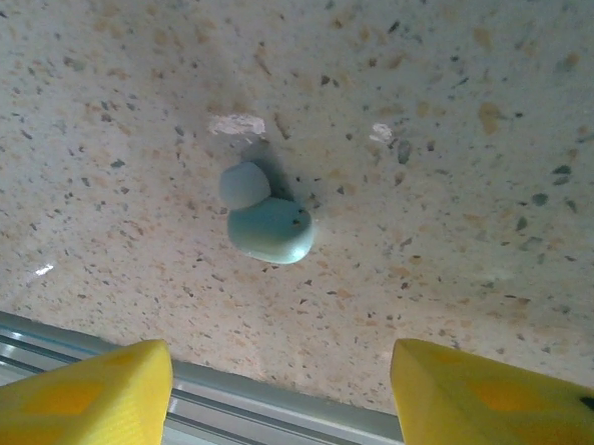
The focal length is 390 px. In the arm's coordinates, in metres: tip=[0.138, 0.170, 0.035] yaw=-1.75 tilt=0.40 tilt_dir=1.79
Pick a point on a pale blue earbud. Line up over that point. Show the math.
Pale blue earbud: pixel (268, 225)
Going straight down, the gripper lands at: (311, 287)
Error right in the image: about -0.008 m
Error up in the image: about 0.028 m
Image right, in the arm's axes = (cos(yaw), sin(yaw)) = (cos(-1.75), sin(-1.75)) = (-0.178, -0.984)
Image up, in the arm's axes = (-sin(yaw), cos(yaw)) = (0.984, -0.178)
Move = error right * image right + error up * image up = -0.008 * (-0.178, -0.984) + 0.028 * (0.984, -0.178) = (0.029, 0.003) m
New position = tip + move = (0.138, 0.170) + (0.029, 0.003) = (0.167, 0.173) m
Distance to move = sqrt(0.029^2 + 0.003^2) = 0.029 m
Lined up before moving (within 0.02 m)? 0.029 >= 0.02, so no
